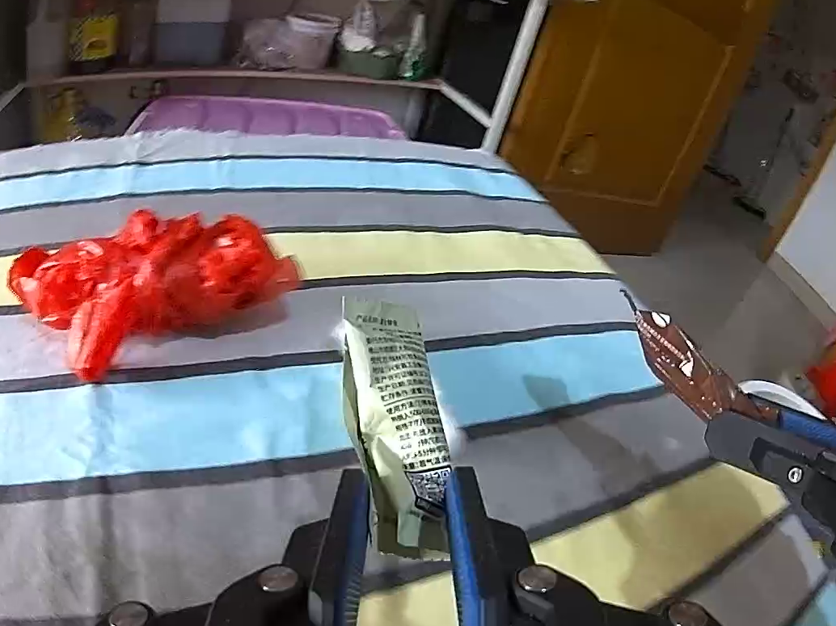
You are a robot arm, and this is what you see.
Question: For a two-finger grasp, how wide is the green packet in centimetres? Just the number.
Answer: 2.6

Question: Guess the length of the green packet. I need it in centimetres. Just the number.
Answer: 7.5

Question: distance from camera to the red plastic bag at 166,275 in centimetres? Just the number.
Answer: 17.5

